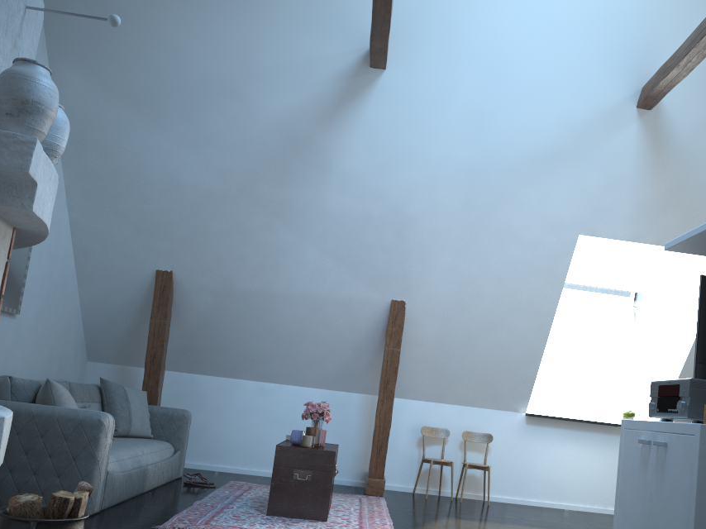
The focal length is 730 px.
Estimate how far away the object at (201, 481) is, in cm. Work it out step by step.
Edges: (183, 482), (214, 484)
Actual size ≈ 26.8 cm
Size in pixels = sqrt((214 - 183)^2 + (484 - 482)^2) = 31 px
Depth = focal length * actual size / size in pixels = 730 * 26.8 / 31 = 631.1 cm
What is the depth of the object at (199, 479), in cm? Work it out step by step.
Edges: (184, 482), (214, 484)
Actual size ≈ 26.4 cm
Size in pixels = sqrt((214 - 184)^2 + (484 - 482)^2) = 30 px
Depth = focal length * actual size / size in pixels = 730 * 26.4 / 30 = 642.4 cm
